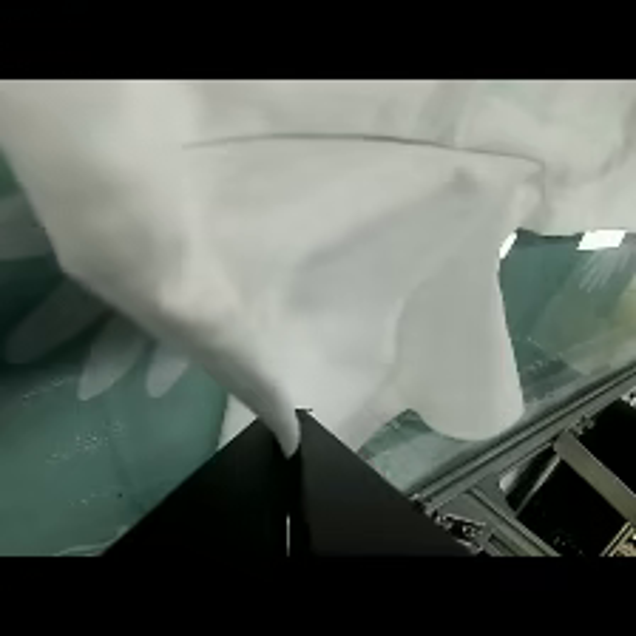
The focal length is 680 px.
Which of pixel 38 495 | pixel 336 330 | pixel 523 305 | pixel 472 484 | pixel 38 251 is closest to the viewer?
pixel 38 251

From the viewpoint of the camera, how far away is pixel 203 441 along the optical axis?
20.5 cm

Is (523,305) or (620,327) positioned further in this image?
(620,327)

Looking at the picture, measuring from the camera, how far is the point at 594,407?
1.952ft

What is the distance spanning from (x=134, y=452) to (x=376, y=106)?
0.365ft

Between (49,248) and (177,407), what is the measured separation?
0.07 meters

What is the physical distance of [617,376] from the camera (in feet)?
2.14

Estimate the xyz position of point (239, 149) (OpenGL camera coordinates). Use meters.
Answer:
(-0.012, 0.040, -0.151)

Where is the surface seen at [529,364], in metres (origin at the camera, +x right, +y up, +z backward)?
(0.142, -0.022, -0.417)

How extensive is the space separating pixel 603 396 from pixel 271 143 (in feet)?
1.80

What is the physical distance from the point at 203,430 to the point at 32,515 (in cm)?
5.2

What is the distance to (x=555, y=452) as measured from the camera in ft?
1.81

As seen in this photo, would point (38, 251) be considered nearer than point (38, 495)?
Yes

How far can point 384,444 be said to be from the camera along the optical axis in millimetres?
315

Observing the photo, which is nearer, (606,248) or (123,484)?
(123,484)

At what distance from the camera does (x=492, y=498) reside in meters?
0.46

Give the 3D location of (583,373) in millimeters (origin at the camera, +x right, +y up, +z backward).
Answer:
(227, -35, -540)

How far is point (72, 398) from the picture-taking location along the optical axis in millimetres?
157

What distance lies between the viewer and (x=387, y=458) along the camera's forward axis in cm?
32.9

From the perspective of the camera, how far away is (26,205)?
122mm

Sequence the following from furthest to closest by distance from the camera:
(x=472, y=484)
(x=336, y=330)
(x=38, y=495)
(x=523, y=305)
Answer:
(x=472, y=484) > (x=523, y=305) > (x=336, y=330) > (x=38, y=495)

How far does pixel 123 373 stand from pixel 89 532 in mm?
57

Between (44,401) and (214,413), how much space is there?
0.06 metres
